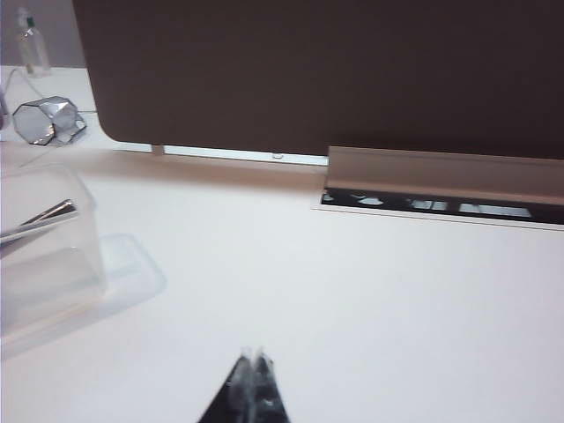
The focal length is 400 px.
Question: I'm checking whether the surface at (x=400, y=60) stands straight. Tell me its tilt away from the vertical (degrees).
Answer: 2°.

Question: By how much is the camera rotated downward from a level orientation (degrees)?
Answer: 29°.

